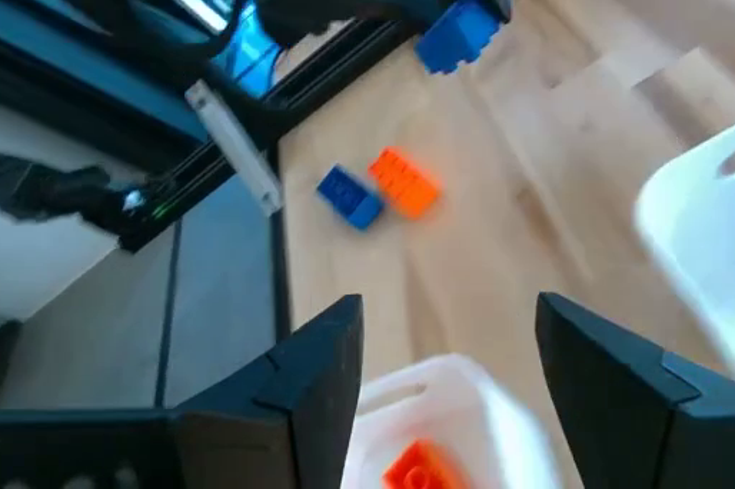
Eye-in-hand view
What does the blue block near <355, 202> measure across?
approximately 3.0 cm
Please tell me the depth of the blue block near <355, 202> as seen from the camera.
approximately 38.2 cm
